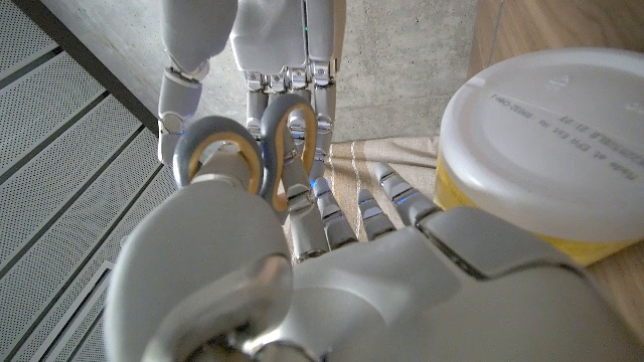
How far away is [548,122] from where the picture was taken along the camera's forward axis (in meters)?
0.113

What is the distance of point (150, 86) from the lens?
3.755 ft

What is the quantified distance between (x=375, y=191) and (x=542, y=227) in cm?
72.6

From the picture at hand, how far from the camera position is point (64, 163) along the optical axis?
1.010 meters

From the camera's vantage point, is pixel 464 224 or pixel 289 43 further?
pixel 289 43

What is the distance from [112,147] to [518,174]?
5.148 feet

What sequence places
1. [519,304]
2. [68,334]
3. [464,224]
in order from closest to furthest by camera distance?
[519,304], [464,224], [68,334]

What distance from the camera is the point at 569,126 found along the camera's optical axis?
10.9cm

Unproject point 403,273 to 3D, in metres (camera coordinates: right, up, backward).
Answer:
(0.023, -0.022, -0.060)

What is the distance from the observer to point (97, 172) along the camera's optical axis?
1102 millimetres

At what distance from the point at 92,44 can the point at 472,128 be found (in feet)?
5.095

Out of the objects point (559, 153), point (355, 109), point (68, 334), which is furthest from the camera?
point (68, 334)

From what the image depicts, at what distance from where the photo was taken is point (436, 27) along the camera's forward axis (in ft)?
2.049

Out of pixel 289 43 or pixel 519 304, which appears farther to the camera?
pixel 289 43

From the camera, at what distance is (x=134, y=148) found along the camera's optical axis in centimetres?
124.2

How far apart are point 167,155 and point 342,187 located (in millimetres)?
742

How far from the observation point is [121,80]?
3.835 ft

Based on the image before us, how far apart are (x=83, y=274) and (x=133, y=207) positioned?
0.337m

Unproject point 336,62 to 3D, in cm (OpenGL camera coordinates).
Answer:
(1.6, 9.3, -18.4)

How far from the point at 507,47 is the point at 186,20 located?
452 millimetres

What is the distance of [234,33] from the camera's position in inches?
6.79

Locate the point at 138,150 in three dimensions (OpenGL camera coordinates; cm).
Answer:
(-100.2, 18.5, -125.9)

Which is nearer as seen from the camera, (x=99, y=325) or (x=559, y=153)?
(x=559, y=153)
